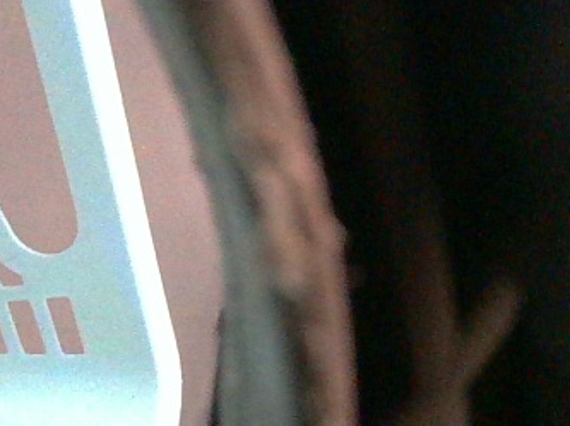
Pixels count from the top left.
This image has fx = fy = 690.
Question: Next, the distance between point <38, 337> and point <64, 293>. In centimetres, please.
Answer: 2.3 cm

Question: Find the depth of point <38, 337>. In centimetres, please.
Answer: 25.8 cm

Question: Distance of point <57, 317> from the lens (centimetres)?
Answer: 25.3 cm

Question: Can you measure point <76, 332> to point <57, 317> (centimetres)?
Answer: 0.9 cm

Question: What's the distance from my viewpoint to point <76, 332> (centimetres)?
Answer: 25.4 cm

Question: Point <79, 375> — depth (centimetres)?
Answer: 25.8 cm

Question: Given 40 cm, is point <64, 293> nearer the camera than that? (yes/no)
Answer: Yes

